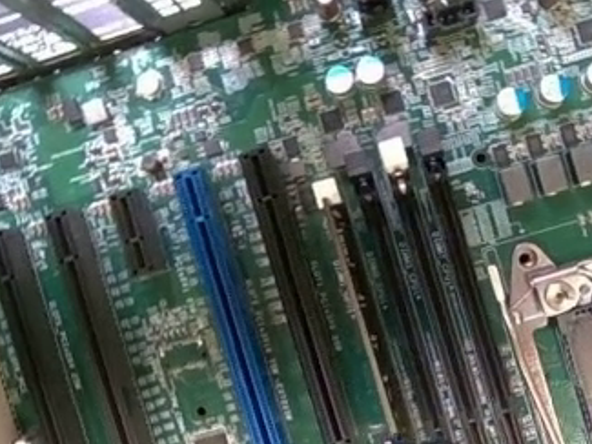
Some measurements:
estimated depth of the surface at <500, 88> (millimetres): 210
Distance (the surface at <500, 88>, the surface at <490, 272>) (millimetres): 54
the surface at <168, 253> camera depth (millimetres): 223
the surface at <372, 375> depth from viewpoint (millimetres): 212
